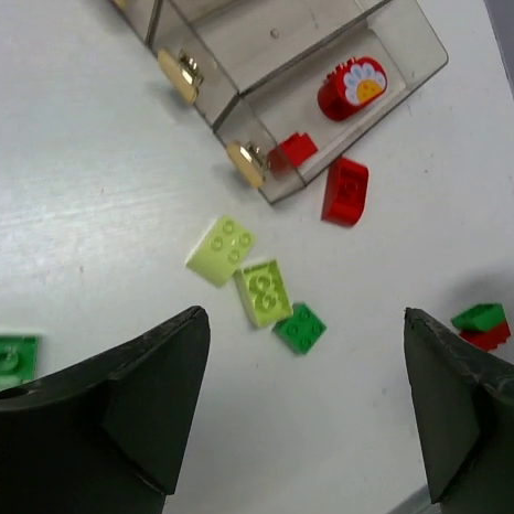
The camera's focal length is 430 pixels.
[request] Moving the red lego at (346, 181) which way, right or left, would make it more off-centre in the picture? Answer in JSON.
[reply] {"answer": "right"}
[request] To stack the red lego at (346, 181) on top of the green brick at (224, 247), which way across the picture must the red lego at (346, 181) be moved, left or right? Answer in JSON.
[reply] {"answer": "left"}
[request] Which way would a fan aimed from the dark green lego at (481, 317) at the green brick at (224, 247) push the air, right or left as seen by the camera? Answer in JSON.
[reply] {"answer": "left"}
